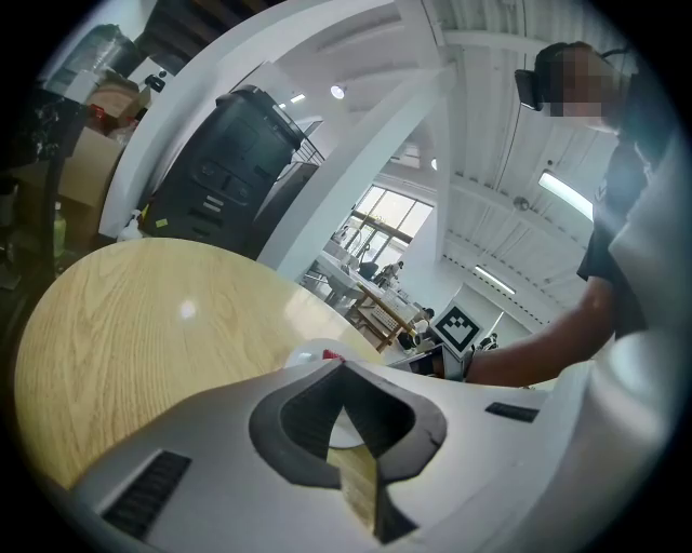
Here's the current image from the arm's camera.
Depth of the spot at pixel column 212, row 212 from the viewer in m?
roughly 0.67 m
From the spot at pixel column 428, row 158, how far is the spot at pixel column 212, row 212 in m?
roughly 5.25 m
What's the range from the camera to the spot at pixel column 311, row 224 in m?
roughly 0.78 m
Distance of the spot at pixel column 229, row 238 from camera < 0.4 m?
no
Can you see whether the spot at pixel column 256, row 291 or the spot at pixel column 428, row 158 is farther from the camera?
the spot at pixel column 428, row 158
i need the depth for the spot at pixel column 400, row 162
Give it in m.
roughly 4.64 m
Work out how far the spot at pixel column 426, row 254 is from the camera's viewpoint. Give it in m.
roughly 4.61 m
